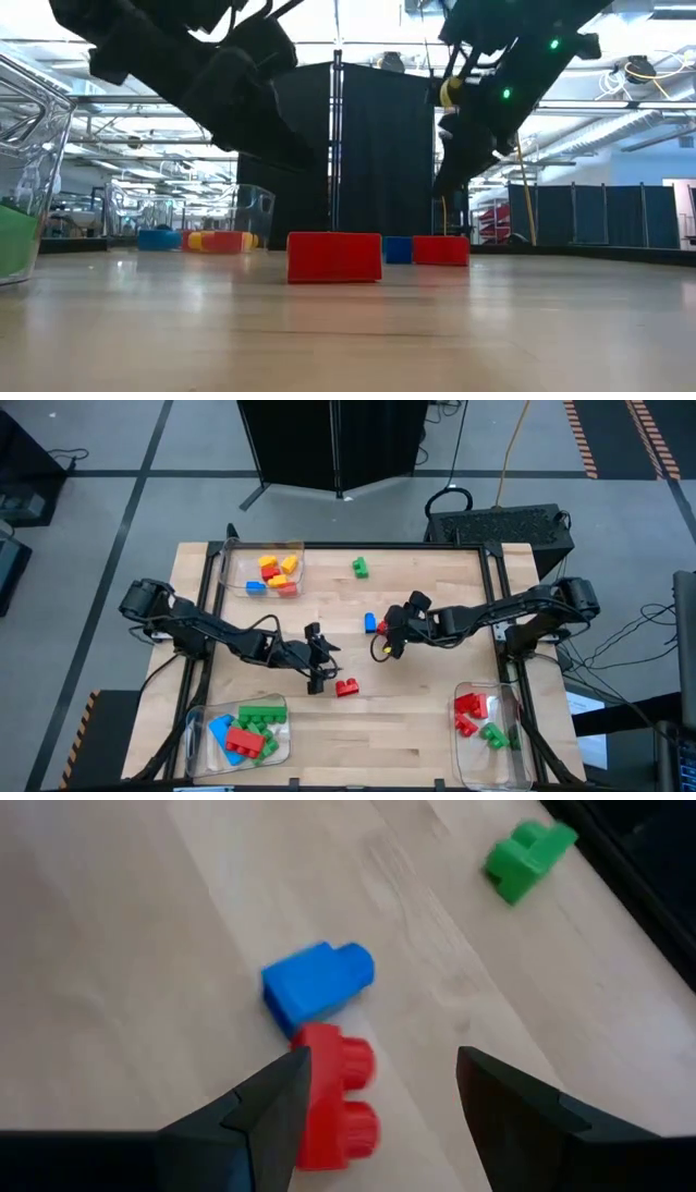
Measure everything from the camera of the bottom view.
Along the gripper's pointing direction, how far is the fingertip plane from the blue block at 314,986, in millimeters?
about 67mm
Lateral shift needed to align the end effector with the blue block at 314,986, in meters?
left by 0.029m
